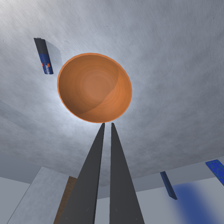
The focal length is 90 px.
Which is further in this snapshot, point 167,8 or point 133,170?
point 133,170

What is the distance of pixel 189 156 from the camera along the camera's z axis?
1.510 feet

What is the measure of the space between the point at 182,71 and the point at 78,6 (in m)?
0.258

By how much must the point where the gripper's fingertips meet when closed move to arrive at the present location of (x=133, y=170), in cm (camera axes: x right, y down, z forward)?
(14.5, 36.2, 41.0)

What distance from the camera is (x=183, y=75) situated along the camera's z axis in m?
0.219

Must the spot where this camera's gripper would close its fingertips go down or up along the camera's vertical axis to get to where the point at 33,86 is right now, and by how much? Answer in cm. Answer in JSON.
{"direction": "up", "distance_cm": 9.0}

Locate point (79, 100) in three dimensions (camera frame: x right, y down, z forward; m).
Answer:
(-0.091, -0.033, 0.239)

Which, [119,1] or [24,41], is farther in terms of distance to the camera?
[24,41]

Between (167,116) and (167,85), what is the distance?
11.6 cm

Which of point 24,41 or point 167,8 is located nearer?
point 167,8

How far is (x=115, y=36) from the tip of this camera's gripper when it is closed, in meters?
0.176

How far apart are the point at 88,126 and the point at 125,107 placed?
176 mm

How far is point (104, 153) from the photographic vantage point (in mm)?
437

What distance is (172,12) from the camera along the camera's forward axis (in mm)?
156

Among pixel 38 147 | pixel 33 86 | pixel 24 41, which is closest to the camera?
pixel 24 41

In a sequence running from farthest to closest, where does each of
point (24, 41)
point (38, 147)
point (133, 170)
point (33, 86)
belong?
point (133, 170) > point (38, 147) > point (33, 86) > point (24, 41)

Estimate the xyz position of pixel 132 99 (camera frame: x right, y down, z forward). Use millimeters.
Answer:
(61, -38, 259)

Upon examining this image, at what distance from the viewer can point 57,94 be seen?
0.817 ft

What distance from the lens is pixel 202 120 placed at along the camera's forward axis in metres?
0.311

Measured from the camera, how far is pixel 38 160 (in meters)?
0.481

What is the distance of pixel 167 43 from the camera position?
0.597 ft

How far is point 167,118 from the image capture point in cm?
30.3

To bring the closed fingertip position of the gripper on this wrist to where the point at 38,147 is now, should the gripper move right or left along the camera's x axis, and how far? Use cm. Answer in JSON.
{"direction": "left", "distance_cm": 34.0}

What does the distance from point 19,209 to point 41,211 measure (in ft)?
1.043

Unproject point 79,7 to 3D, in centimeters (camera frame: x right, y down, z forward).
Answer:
(-5.7, -18.6, 15.2)

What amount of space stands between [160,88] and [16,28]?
1.137 ft

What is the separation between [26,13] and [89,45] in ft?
0.378
